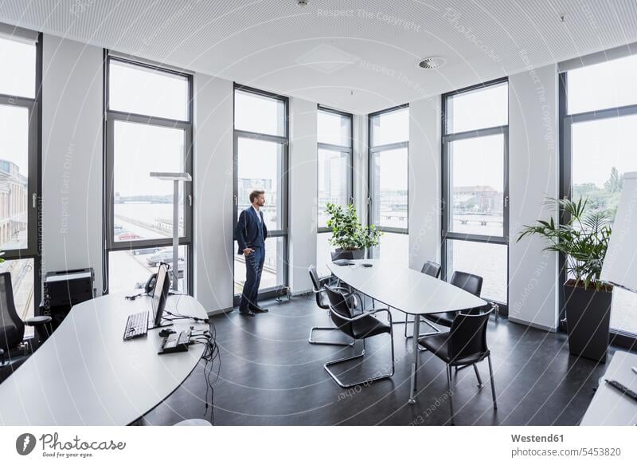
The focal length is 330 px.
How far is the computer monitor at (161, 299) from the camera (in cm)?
200.8
